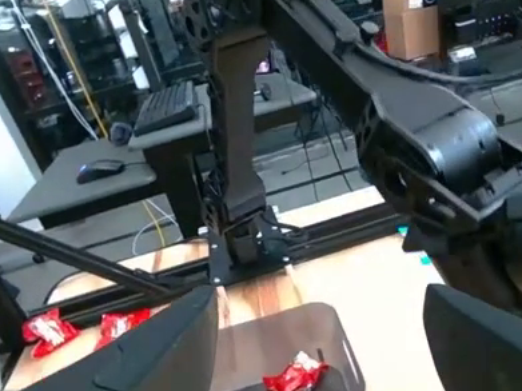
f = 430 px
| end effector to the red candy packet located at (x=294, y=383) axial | 0.243 m |
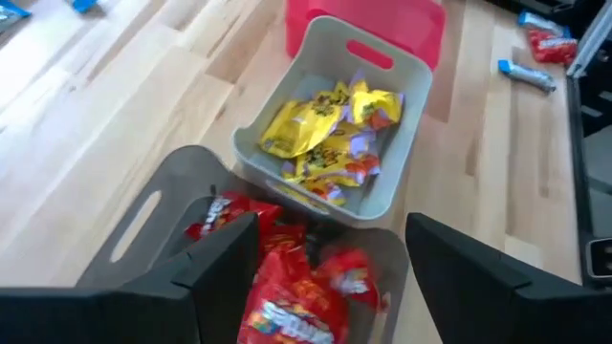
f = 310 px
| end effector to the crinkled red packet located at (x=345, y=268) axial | 0.096 m |
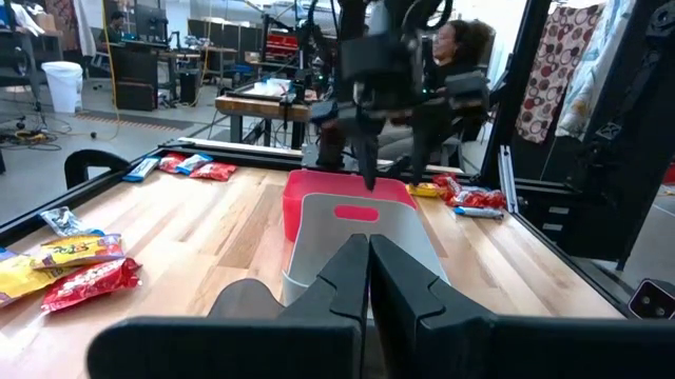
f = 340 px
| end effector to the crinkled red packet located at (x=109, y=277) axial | 0.189 m |
